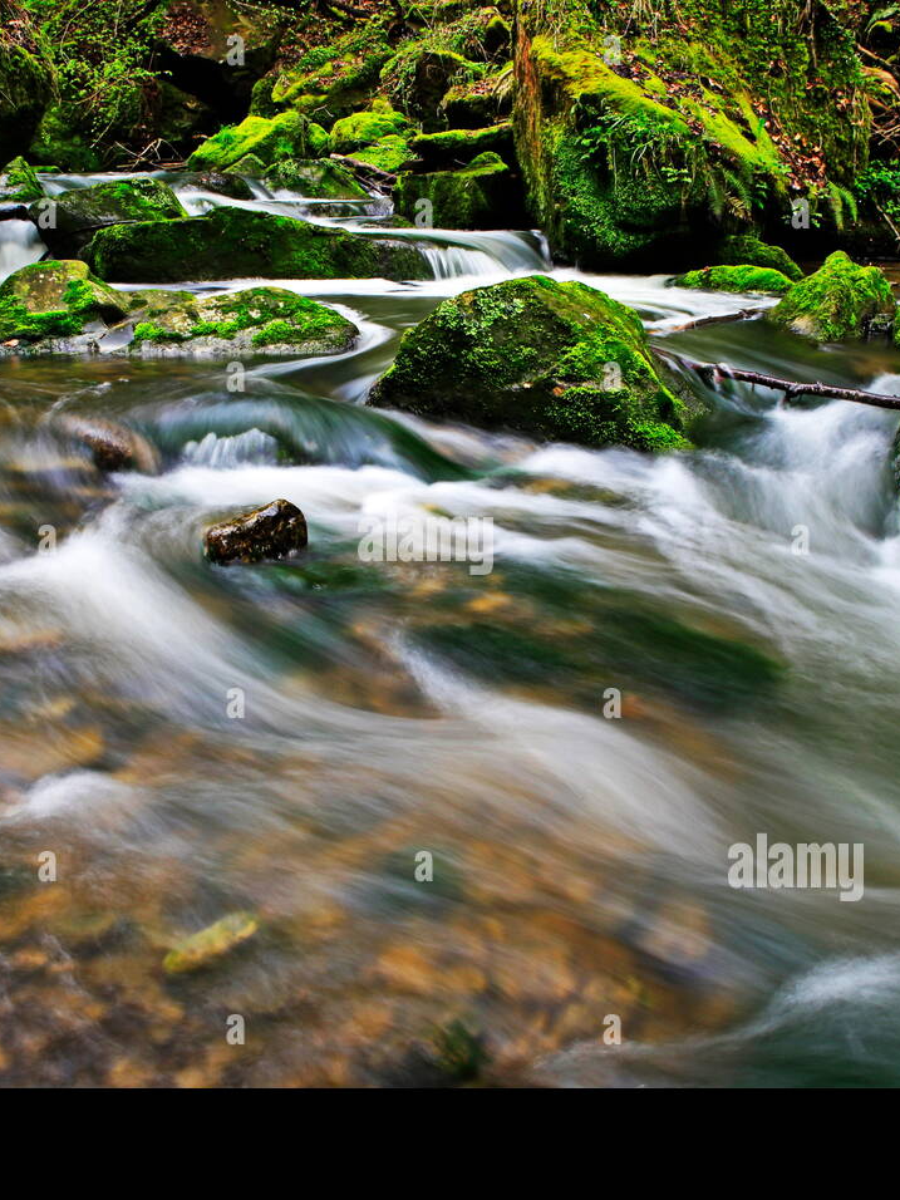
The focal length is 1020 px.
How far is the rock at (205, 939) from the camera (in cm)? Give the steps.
Endpoints: (163, 968), (258, 918)
True size: about 24.8 cm
Size in pixels = sqrt((258 - 163)^2 + (968 - 918)^2) = 107 px
Depth = focal length * true size / size in pixels = 1020 * 24.8 / 107 = 236.4 cm
